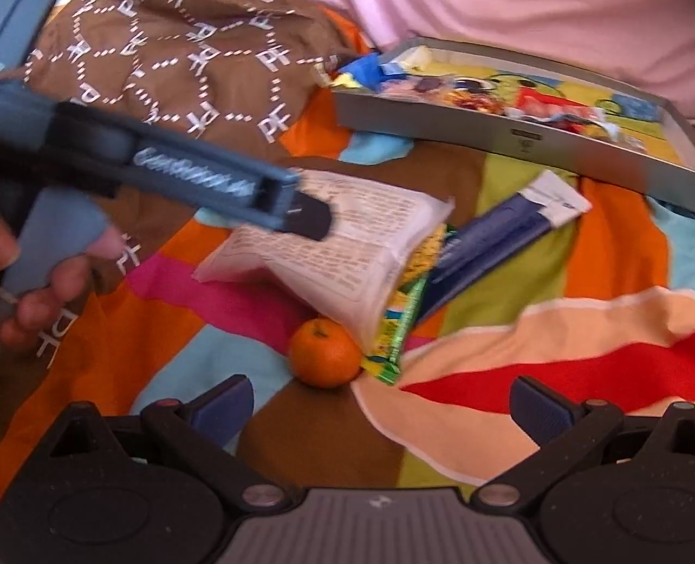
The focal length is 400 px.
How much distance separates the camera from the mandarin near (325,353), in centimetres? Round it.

18 cm or so.

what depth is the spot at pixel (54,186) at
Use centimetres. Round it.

Around 11 cm.

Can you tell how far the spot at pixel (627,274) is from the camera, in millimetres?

214 mm.

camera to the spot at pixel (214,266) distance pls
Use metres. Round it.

About 0.24 m from the camera.

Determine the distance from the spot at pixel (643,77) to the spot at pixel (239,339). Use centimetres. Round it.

Somewhere around 54 cm.

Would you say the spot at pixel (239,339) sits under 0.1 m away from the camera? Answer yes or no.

no

